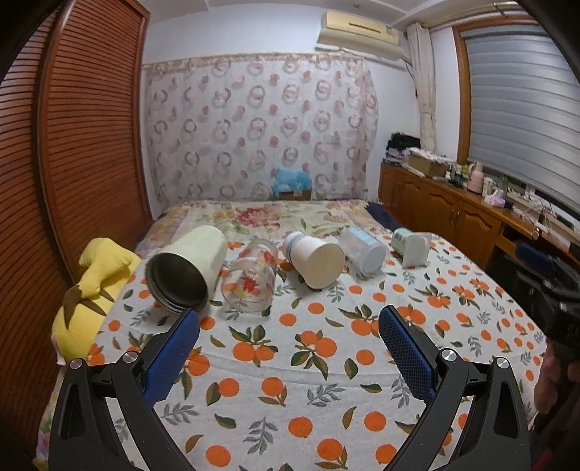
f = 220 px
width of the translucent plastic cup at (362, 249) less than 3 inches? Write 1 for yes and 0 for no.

1

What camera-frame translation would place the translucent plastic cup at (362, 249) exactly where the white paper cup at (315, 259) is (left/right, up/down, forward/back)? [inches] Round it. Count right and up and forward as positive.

-3, 0, -1

